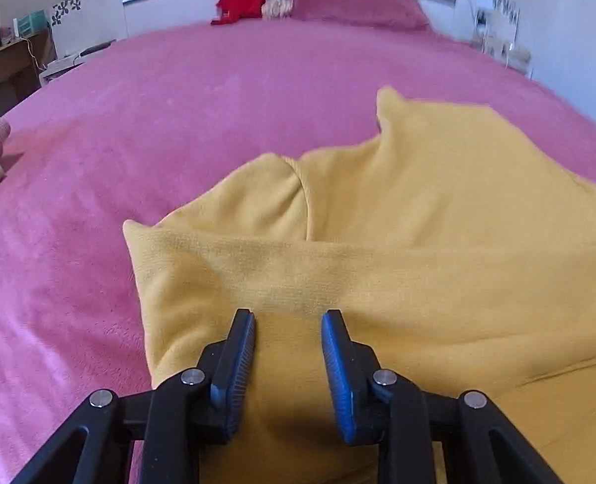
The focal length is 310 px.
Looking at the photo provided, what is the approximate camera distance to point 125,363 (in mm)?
109

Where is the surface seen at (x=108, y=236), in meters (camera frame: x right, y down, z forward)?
(-0.112, -0.003, 0.158)

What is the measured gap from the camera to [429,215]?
17.4 cm

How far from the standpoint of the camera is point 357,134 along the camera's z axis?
240 mm

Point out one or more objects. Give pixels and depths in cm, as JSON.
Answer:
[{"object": "pink plush bedspread", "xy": [60, 269], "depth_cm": 13.7}]

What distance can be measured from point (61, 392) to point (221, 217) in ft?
0.398

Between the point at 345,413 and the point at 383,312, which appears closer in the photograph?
the point at 345,413

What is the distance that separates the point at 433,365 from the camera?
4.25 inches

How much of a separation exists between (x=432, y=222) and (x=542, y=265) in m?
0.078

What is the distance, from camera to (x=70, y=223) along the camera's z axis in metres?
0.164

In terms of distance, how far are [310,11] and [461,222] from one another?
1422mm

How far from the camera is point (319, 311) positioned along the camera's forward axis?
4.85 inches

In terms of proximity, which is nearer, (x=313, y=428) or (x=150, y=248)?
(x=313, y=428)

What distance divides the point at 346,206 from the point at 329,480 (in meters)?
0.140

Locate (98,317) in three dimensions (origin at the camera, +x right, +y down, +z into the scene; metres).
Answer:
(-0.095, 0.037, 0.122)

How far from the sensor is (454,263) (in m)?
0.142

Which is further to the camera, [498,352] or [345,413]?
[498,352]

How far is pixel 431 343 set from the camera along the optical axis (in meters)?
0.118
